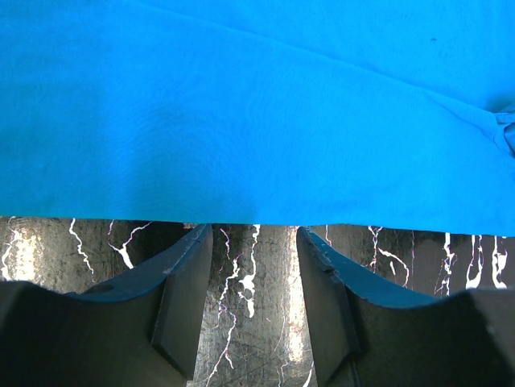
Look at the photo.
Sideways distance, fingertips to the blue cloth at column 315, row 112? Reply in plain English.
For the fingers to line up with the blue cloth at column 315, row 112, the hand should shift 4 centimetres to the right.
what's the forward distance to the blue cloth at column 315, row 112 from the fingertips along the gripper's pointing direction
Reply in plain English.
Ignoring sideways offset, the blue cloth at column 315, row 112 is ahead of the fingertips along the approach axis by 10 centimetres.
